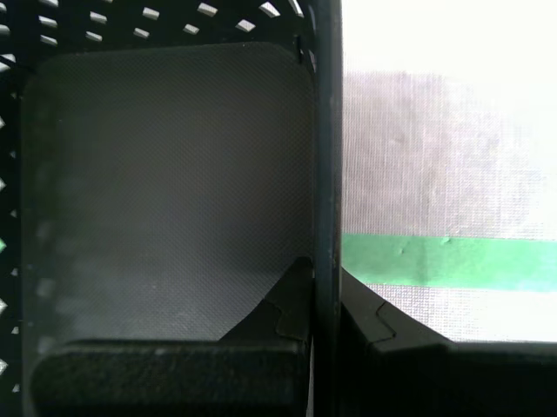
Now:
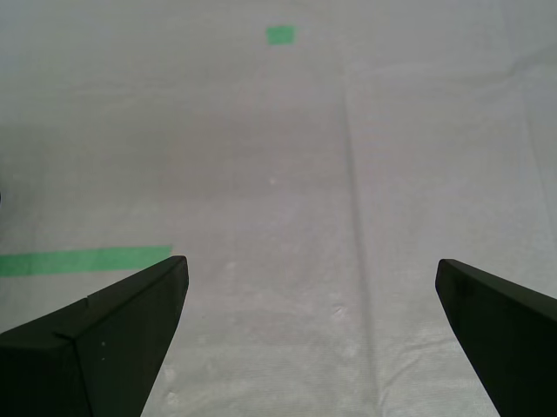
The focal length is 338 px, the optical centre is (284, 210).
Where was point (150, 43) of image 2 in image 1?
out of view
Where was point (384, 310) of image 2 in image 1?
out of view
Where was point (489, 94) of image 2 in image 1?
out of view
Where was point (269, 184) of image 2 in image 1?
out of view
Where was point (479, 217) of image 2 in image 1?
out of view
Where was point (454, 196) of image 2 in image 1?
out of view
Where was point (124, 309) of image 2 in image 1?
on the gripper
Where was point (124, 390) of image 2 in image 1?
on the gripper
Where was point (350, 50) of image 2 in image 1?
out of view
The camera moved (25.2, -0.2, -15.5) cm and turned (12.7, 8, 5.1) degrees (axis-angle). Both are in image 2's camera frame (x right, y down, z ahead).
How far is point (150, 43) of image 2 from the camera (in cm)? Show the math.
In image 1: out of view, so can't triangulate
Depth by eye ≈ 32.9 cm
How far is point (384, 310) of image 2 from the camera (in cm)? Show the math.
In image 1: out of view, so can't triangulate
Depth by eye ≈ 27.5 cm
